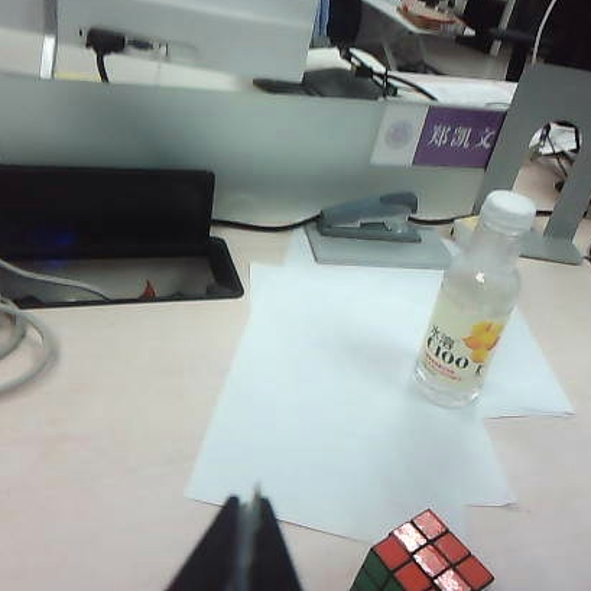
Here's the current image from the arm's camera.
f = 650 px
If the bottle at (480, 286) were nudged slightly to the right from the camera's view, would the bottle at (480, 286) and the grey stapler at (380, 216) end up closer together or further apart? -> further apart
Which direction, right or left from the camera's perspective, does the grey stapler travel if someone pushes it directly away from the bottle at (480, 286)? -> left
If someone wrongly assumed the bottle at (480, 286) and the grey stapler were equally far from the camera, would they underestimate or overestimate how big the bottle at (480, 286) is compared with the grey stapler? -> overestimate
